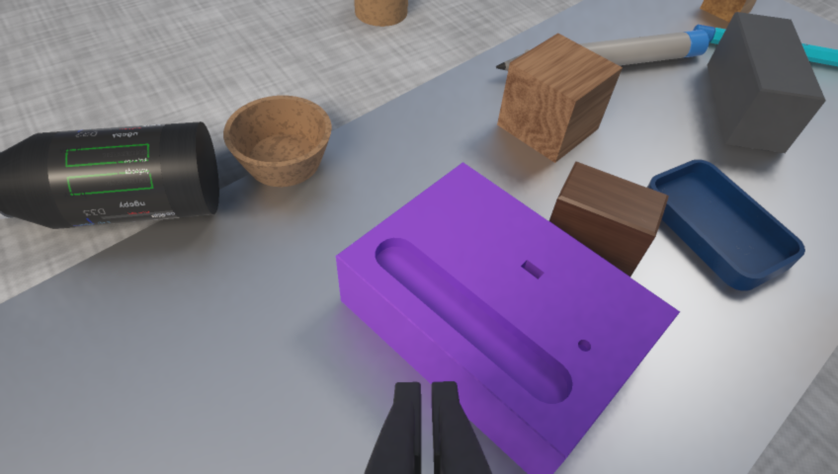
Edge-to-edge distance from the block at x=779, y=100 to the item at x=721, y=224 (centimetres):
3.4 cm
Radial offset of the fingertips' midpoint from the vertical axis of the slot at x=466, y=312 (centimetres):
4.9 cm
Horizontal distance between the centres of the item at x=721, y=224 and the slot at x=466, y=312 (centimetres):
15.5 cm
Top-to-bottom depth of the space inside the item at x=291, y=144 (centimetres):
1.9 cm
